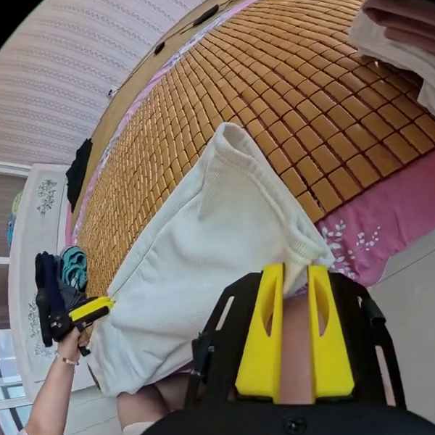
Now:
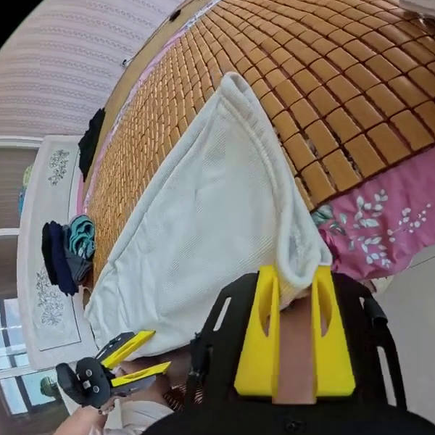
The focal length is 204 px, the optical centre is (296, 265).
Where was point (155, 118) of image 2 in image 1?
[147, 156]
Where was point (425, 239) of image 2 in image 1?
[380, 254]
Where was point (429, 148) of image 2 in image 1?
[375, 185]
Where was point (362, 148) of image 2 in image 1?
[324, 189]
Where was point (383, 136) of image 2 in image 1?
[340, 178]
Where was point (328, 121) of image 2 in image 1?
[298, 168]
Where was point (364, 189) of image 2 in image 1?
[327, 221]
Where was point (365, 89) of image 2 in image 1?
[327, 138]
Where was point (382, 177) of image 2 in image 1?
[340, 211]
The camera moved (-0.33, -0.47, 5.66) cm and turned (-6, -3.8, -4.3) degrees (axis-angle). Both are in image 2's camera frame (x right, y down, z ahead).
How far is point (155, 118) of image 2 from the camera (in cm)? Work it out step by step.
Same point in image 1: (147, 156)
Lens distortion: too large to triangulate
Depth ≈ 35.7 cm
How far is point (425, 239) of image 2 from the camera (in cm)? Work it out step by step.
Same point in image 1: (380, 254)
Lens distortion: too large to triangulate
Depth ≈ 17.8 cm
